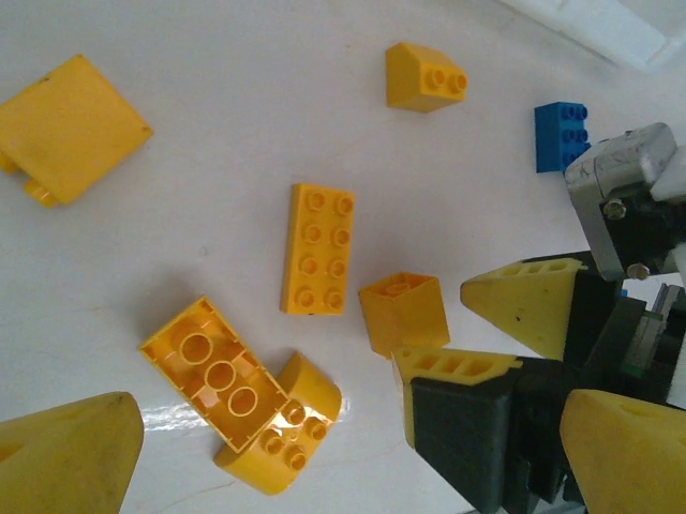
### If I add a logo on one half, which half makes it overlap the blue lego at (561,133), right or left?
Right.

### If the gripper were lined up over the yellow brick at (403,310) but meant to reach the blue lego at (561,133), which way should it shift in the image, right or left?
Right.

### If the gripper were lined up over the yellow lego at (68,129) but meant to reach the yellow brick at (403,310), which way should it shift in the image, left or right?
Right.

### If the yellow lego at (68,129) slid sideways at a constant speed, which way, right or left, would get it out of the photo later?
Right.

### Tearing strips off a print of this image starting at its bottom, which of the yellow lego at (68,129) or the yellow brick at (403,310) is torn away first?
The yellow brick.

